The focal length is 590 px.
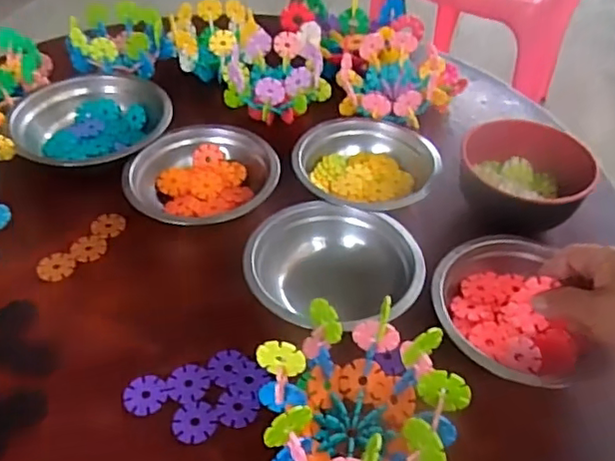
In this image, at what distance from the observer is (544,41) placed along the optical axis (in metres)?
1.238

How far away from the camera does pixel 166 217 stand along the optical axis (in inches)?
21.54

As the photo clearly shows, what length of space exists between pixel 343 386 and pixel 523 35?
1.016m

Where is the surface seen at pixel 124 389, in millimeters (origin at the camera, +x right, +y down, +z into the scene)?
(-138, 120, 446)

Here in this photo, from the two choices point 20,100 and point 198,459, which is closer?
point 198,459

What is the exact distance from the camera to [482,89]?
73.6 centimetres

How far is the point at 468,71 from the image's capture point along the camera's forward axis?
2.429 ft

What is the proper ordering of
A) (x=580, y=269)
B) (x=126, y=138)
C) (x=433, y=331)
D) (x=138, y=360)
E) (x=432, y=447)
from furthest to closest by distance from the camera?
(x=126, y=138) → (x=138, y=360) → (x=580, y=269) → (x=433, y=331) → (x=432, y=447)

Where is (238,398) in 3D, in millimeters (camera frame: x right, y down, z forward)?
(-52, 125, 442)

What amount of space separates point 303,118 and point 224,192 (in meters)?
0.156

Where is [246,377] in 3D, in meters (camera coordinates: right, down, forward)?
(-0.047, 0.112, 0.452)

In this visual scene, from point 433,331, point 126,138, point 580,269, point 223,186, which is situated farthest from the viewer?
point 126,138

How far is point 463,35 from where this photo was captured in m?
1.867

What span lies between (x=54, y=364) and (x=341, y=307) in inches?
9.32

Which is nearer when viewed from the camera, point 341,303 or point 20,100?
point 341,303

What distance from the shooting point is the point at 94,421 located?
1.416ft

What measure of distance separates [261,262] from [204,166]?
0.527ft

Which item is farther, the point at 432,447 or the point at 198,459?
the point at 198,459

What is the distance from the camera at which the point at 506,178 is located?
58.4 centimetres

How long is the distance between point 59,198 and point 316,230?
11.31 inches

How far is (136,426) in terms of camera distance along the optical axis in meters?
0.428

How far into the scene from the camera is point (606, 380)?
1.471ft

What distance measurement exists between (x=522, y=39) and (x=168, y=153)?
903 millimetres
